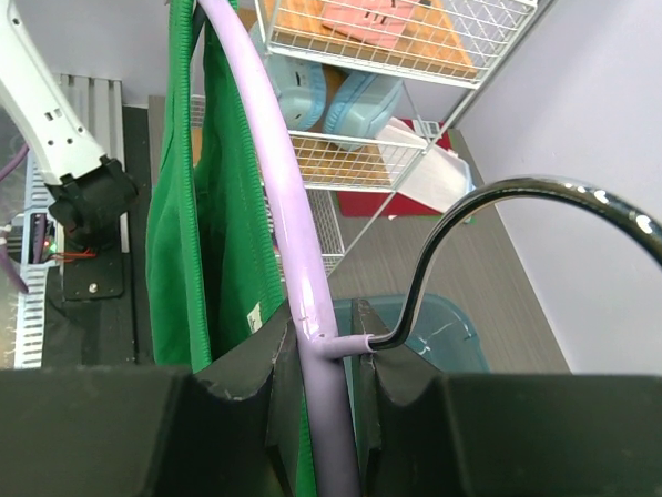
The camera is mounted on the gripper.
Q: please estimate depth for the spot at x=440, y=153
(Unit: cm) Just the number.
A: 91.4
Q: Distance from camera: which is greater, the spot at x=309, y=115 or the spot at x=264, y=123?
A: spot at x=309, y=115
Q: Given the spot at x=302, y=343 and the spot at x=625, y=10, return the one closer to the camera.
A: spot at x=302, y=343
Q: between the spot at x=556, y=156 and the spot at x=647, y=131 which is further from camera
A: spot at x=556, y=156
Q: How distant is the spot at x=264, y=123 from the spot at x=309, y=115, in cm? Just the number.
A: 31.0
